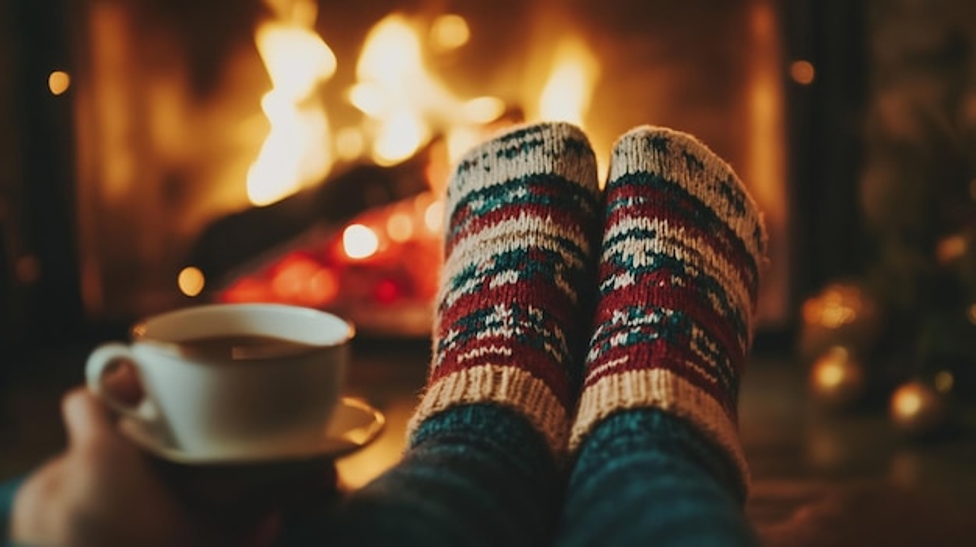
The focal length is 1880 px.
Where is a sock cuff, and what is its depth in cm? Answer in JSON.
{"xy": [661, 399], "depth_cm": 109.7}
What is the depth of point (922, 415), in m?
1.658
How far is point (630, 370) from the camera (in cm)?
114.4
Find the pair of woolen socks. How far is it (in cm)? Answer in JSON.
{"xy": [636, 282], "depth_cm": 125.4}
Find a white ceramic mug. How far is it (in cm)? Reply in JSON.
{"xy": [233, 379], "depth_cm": 90.3}
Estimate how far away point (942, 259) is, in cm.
172.8
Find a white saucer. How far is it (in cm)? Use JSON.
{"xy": [332, 441], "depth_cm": 94.2}
